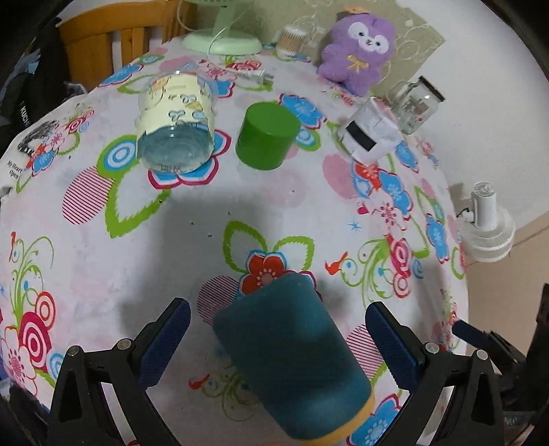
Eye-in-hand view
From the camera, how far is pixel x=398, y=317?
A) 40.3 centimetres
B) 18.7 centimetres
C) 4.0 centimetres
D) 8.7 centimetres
B)
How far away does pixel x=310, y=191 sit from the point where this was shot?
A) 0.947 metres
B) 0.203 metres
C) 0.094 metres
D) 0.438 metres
B)
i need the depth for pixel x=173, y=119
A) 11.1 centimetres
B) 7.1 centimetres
A)
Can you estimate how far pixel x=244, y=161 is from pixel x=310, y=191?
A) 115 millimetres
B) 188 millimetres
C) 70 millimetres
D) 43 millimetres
C)
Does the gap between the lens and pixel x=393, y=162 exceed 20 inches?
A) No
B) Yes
A)
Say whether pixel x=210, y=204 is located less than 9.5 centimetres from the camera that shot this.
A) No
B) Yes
A)
